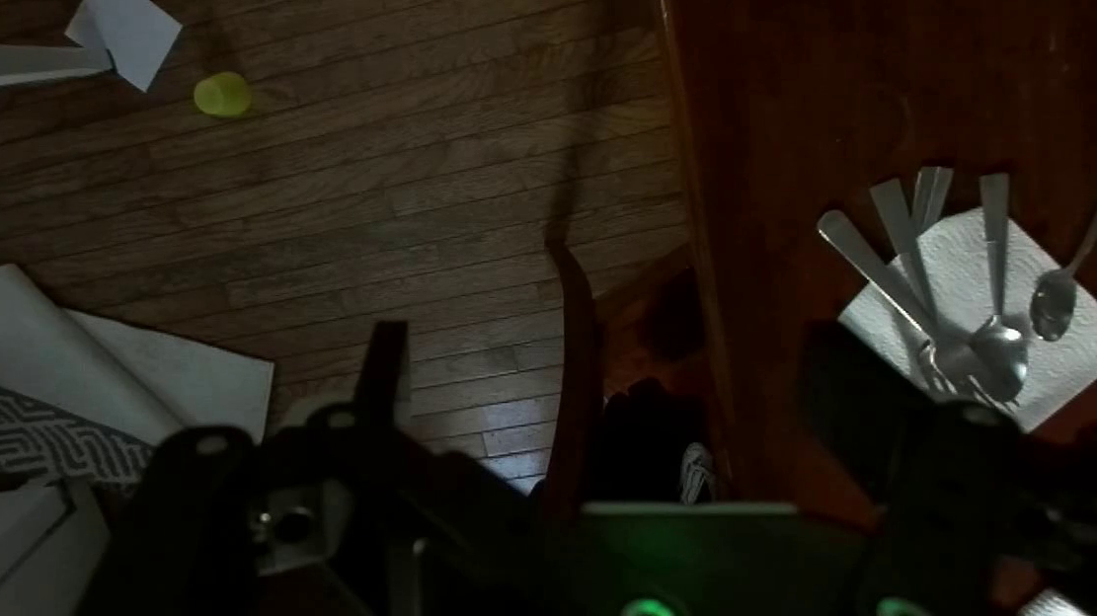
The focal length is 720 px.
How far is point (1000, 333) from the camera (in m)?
0.504
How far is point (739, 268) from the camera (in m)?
0.510
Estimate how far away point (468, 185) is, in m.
1.262
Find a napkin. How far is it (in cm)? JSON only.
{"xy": [954, 249], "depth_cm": 49.0}
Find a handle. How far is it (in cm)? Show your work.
Pixel: (835, 227)
Edges: (823, 215), (936, 328)
Size in the image = sqrt((936 - 823)^2 + (328 - 215)^2) = 160 px
Real size ≈ 11.6 cm
Distance = focal length * real size / size in the image = 720 * 11.6 / 160 = 52.2 cm
